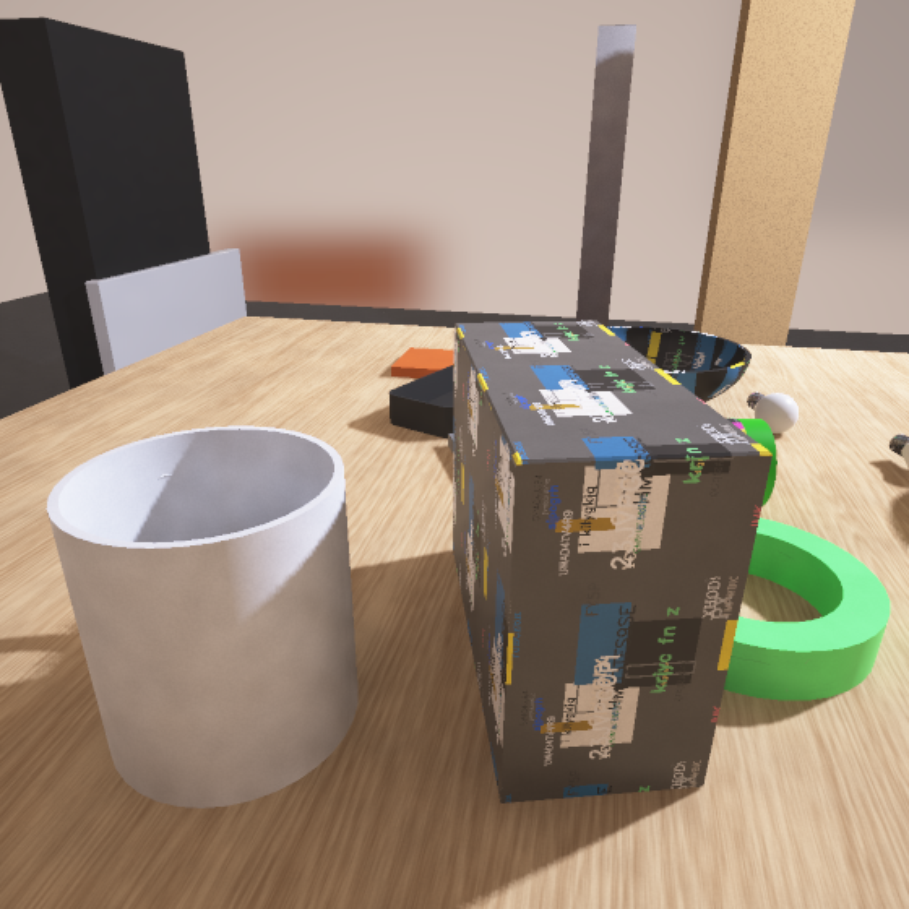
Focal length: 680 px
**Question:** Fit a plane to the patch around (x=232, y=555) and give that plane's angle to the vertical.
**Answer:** 0°

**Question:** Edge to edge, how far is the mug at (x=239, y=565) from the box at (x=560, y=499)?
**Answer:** 4.8 centimeters

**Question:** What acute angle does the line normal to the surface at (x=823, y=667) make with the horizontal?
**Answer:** 0°

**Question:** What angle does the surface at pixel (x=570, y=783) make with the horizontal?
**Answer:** 90°

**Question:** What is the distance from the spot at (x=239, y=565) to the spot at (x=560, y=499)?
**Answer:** 9.1 centimeters

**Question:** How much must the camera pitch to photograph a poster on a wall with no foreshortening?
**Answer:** 24°

